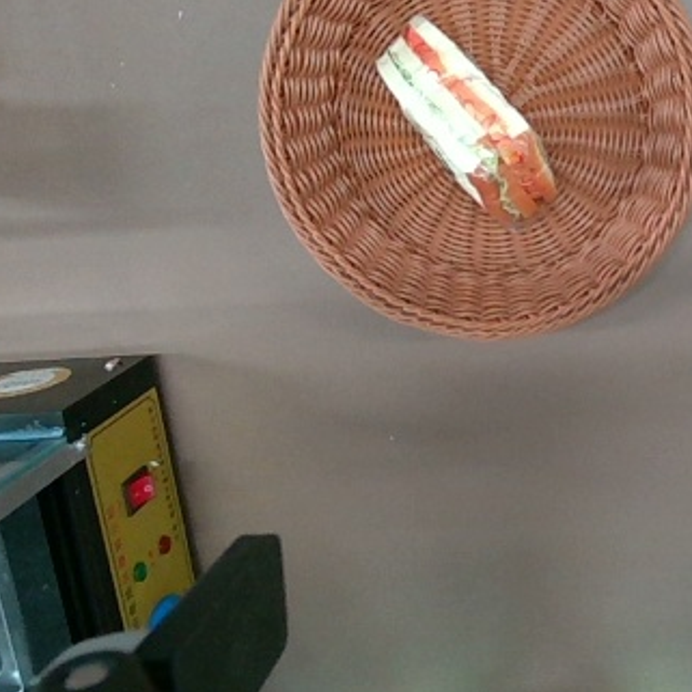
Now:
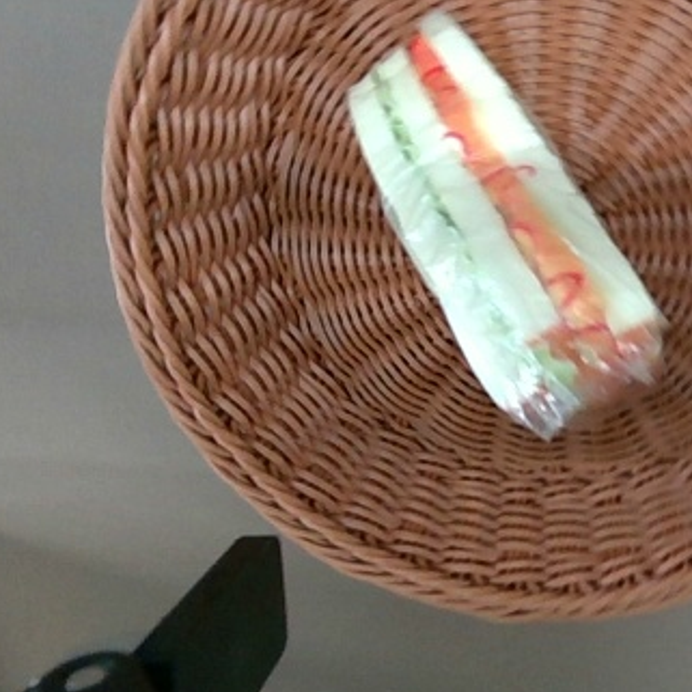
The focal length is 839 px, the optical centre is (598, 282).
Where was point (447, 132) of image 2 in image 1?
[429, 69]
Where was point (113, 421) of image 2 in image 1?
[256, 275]
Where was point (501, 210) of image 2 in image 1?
[458, 97]
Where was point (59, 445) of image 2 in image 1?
[225, 294]
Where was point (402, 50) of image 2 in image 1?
[401, 37]
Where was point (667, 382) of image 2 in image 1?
[565, 205]
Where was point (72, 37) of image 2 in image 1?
[221, 54]
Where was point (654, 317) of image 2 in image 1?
[529, 130]
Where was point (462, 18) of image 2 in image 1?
[430, 17]
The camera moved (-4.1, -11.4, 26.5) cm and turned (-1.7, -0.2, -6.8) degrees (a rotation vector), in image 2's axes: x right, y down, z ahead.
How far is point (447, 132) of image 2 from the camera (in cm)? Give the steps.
Match in image 1: (429, 69)
Lens distortion: small
Without the rotation = (429, 69) rotated by (1.7, 0.2, 6.8) degrees = (459, 24)
Disparity in y = 24 - 132 = -108 px
Pixels from centre = 24 - 282 = -258 px
Depth = (focal length * move down - pixels from centre * move ahead) / disparity = (839 * (-11.4) - (-258) * 26.5) / (-108) = (-9564.6 - (-6837)) / (-108) = -2727.6 / (-108) = 25.3 cm
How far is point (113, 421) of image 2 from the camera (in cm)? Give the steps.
Match in image 1: (256, 275)
Lens distortion: small
Without the rotation = (256, 275) rotated by (1.7, 0.2, 6.8) degrees = (264, 210)
Disparity in y = 210 - 421 = -211 px
Pixels from centre = 210 - 282 = -72 px
Depth = (focal length * move down - pixels from centre * move ahead) / disparity = (839 * (-11.4) - (-72) * 26.5) / (-211) = (-9564.6 - (-1908)) / (-211) = -7656.6 / (-211) = 36.3 cm
